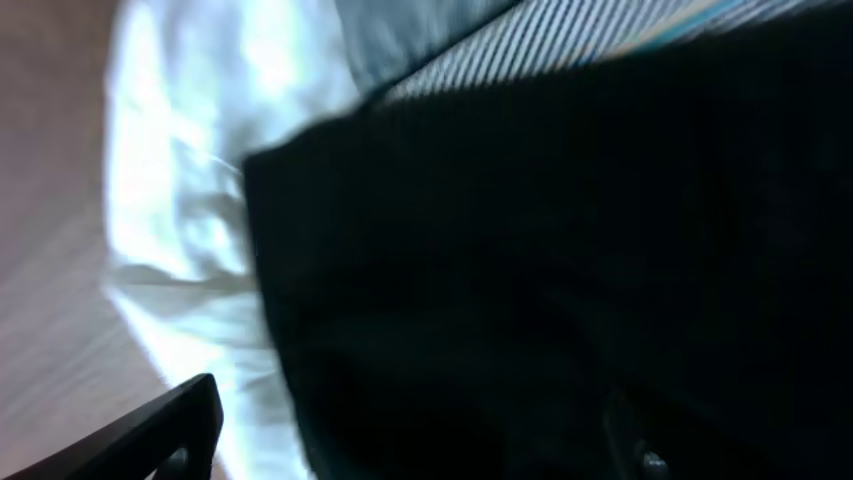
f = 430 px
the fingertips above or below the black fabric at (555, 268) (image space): below
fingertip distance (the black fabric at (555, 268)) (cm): 4.5
